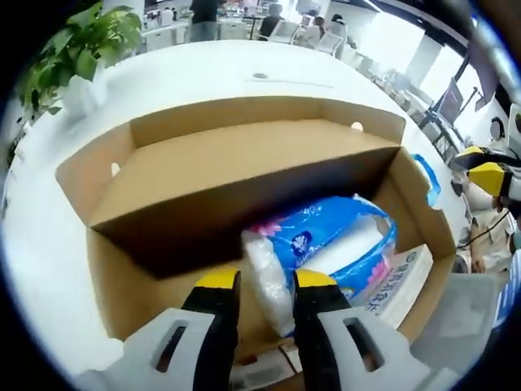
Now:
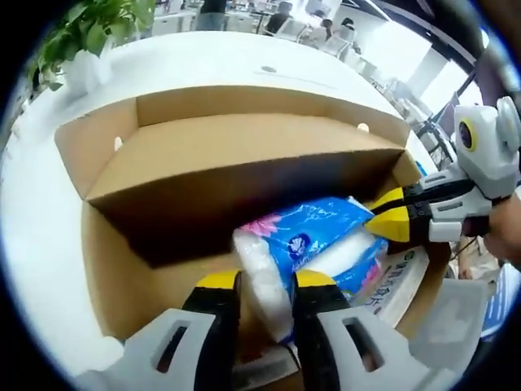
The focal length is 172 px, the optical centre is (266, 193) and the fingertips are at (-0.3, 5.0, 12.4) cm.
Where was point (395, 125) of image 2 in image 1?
[389, 121]
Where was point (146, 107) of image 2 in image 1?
[140, 130]
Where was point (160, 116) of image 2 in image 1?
[156, 136]
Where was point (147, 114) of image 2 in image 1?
[143, 136]
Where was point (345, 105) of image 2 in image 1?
[338, 105]
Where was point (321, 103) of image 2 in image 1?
[313, 106]
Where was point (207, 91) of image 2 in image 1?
[199, 107]
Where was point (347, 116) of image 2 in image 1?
[340, 116]
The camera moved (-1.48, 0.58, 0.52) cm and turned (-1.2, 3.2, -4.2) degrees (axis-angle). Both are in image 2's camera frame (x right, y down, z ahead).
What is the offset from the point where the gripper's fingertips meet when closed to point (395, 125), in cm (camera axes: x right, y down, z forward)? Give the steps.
Match in image 1: (389, 121)
Lens distortion: too large to triangulate
Depth by eye ≈ 17.1 cm
Right of the camera ≈ 17.4 cm
Down from the camera ≈ -9.3 cm
Offset = (right, down, depth) - fingertips = (17.4, -9.3, 17.1) - (-0.3, 5.0, 12.4) = (17.7, -14.3, 4.7) cm
Would the fingertips close on that exact spot? no
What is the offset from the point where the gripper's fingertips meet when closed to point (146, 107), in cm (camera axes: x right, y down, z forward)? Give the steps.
Match in image 1: (140, 130)
Lens distortion: too large to triangulate
Depth by eye ≈ 14.5 cm
Right of the camera ≈ -14.1 cm
Down from the camera ≈ -10.0 cm
Offset = (right, down, depth) - fingertips = (-14.1, -10.0, 14.5) - (-0.3, 5.0, 12.4) = (-13.8, -15.0, 2.1) cm
Would the fingertips close on that exact spot? no
